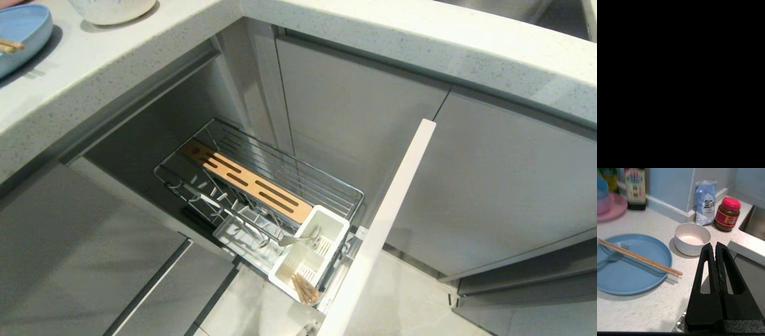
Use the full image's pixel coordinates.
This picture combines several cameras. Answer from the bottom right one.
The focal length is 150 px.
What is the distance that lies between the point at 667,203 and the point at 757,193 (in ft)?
2.229

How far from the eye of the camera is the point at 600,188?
20.90 inches

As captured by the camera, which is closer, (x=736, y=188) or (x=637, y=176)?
(x=637, y=176)

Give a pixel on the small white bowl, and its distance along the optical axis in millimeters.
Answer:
(692, 238), 510 millimeters

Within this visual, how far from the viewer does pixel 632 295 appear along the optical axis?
0.342 meters

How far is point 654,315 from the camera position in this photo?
315 mm

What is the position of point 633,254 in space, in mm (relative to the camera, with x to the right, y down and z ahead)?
(-115, 6, 386)

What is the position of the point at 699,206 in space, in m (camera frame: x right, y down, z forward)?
(0.071, -0.173, 0.573)

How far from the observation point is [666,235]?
52.3cm

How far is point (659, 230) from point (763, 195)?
2.583ft

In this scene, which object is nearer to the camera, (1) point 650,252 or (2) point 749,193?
(1) point 650,252

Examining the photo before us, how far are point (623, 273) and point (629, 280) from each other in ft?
0.085

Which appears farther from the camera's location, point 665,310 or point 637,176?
point 637,176

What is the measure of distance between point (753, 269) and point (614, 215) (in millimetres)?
553

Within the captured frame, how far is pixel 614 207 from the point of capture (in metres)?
0.565

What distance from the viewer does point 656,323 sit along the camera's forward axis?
302 mm

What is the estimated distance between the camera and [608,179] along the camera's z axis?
609mm

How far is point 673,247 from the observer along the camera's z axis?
0.480m
